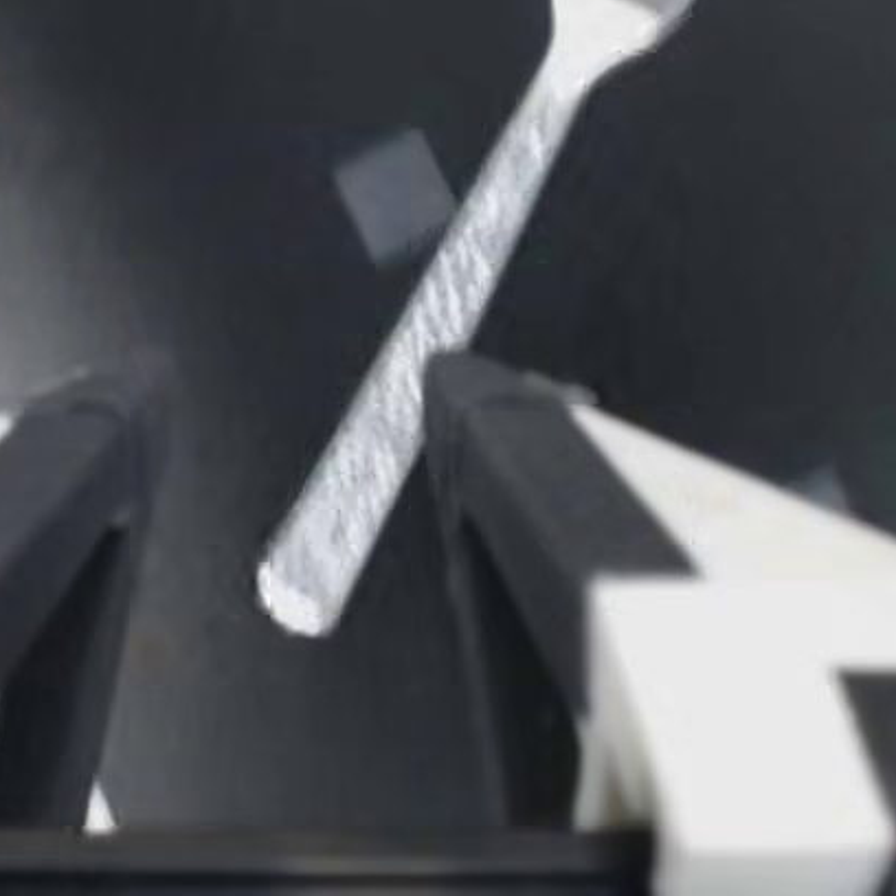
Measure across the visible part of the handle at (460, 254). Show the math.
True span ≈ 12.3 cm
Edge pixels: (284, 625), (558, 51)
Span in pixels = √((558 - 284)² + (625 - 51)²) = 636 px
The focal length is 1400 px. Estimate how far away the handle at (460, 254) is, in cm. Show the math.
Distance from the camera = focal length · true span / span in pixels = 1400 · 12.3 / 636 = 27.1 cm
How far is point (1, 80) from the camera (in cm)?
28.7
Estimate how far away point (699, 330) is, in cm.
26.2
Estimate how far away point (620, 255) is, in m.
0.265
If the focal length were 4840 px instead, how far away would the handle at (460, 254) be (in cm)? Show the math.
Distance from the camera = focal length · true span / span in pixels = 4840 · 12.3 / 636 = 93.6 cm
